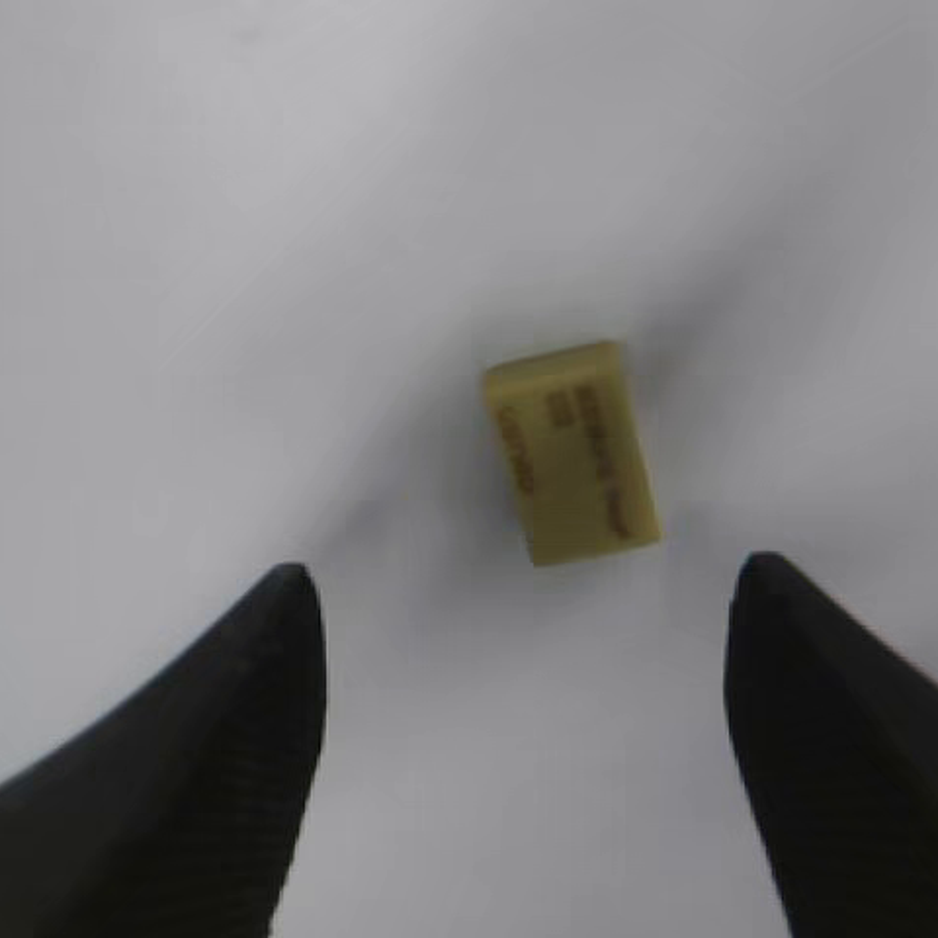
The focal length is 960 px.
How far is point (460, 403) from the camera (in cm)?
14.7
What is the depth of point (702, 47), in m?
0.127
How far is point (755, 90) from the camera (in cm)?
12.9
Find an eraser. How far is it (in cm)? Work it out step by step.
Pixel: (561, 411)
Opposite edges: (549, 355), (592, 555)
Size in pixels = √((592 - 549)² + (555 - 355)²) = 205 px
Physical size ≈ 3.2 cm
Depth = focal length · physical size / size in pixels = 960 · 3.2 / 205 = 15.0 cm
